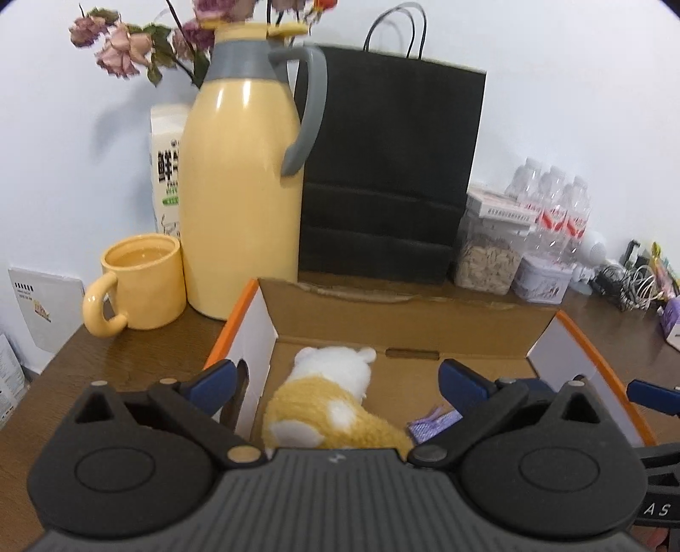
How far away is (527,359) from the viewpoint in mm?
319

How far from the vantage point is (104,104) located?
1.418 ft

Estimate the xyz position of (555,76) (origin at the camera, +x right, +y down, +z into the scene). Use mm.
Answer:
(411, -392, 394)

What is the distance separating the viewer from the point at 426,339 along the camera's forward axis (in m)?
0.309

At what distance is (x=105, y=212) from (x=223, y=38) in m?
0.510

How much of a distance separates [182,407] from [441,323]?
10.46 inches

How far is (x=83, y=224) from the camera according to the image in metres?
0.550

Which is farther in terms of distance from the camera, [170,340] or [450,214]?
[450,214]

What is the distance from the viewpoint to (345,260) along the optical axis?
0.459 meters

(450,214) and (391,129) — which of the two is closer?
(391,129)

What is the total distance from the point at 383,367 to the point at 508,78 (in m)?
0.524

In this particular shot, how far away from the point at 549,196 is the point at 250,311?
549 millimetres

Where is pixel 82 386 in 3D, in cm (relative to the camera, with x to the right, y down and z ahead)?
(-23.6, 9.5, 21.1)

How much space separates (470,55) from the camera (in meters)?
0.401

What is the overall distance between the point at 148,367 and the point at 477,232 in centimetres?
44.4

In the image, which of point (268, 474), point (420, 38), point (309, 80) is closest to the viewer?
point (268, 474)

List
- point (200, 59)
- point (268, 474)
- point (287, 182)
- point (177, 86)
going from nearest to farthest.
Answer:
1. point (268, 474)
2. point (287, 182)
3. point (200, 59)
4. point (177, 86)

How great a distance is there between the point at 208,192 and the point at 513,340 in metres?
0.351

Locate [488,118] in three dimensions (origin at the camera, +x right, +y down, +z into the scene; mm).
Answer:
(262, -288, 453)

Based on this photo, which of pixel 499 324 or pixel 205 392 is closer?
pixel 205 392

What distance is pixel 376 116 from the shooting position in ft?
1.232

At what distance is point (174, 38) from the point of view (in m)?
0.287

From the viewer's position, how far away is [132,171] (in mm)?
503
